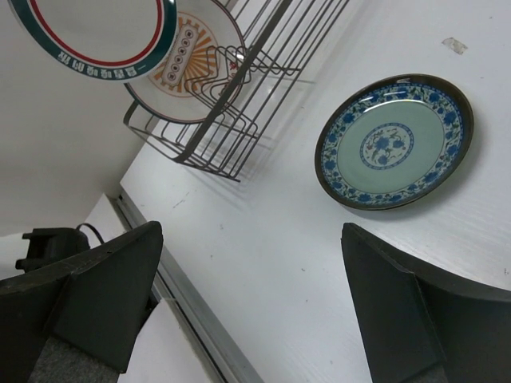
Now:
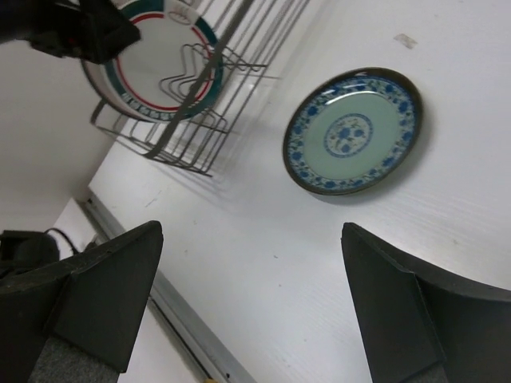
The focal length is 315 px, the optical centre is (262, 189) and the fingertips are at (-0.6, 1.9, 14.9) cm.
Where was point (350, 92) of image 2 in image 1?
[390, 99]
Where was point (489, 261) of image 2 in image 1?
out of view
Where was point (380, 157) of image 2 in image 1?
[421, 171]
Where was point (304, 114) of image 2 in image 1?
[339, 121]
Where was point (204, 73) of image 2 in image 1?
[236, 76]
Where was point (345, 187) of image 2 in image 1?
[381, 201]
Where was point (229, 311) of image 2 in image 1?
[252, 322]
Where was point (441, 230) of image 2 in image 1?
[490, 256]
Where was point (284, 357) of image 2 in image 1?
[308, 376]
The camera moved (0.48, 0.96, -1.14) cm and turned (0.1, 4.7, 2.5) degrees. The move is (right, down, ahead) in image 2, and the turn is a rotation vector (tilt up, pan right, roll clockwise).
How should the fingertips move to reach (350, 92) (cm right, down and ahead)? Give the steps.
In image 1: (390, 99)
Lens distortion: small
Corrected for the turn = (390, 99) rotated by (-0.1, -4.7, -2.5) degrees = (357, 97)
Shift in x = 357 - 350 = 7 px, too small to triangulate
Estimated depth ≈ 35.2 cm
Right of the camera ≈ 9.9 cm
Down from the camera ≈ -11.0 cm
From the fingertips = (right, down, depth) - fingertips = (9.9, -11.0, 35.2) - (-0.6, 1.9, 14.9) = (10.5, -12.9, 20.3) cm
Between the fingers? no
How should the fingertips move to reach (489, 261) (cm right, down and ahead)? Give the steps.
In image 1: out of view, so can't triangulate
Estimated depth ≈ 21.9 cm
Right of the camera ≈ 16.0 cm
Down from the camera ≈ 5.1 cm
From the fingertips = (right, down, depth) - fingertips = (16.0, 5.1, 21.9) - (-0.6, 1.9, 14.9) = (16.6, 3.2, 7.0) cm
Between the fingers? no
